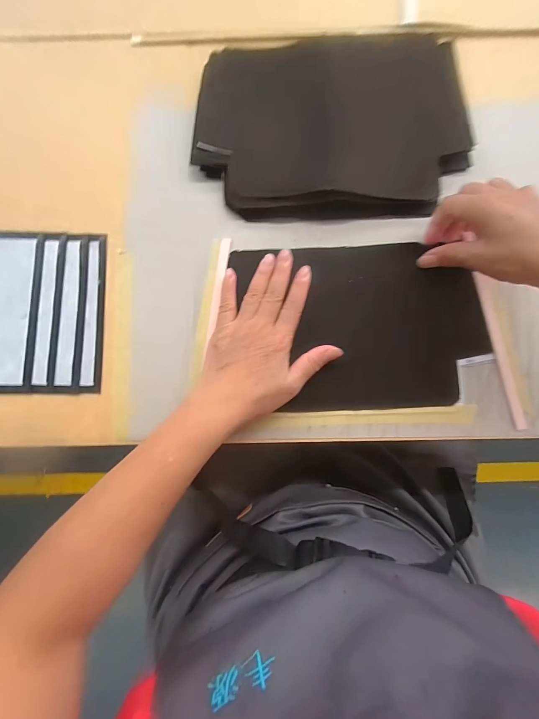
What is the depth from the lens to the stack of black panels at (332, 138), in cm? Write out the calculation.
Edge pixels: (190, 147), (474, 139)
Real size parallel to the image plane: about 30.4 cm
Size in the image = sqrt((474 - 190)^2 + (147 - 139)^2) = 284 px
Focal length: about 330 px
Distance from the camera = focal length * real size / size in the image = 330 * 30.4 / 284 = 35.3 cm
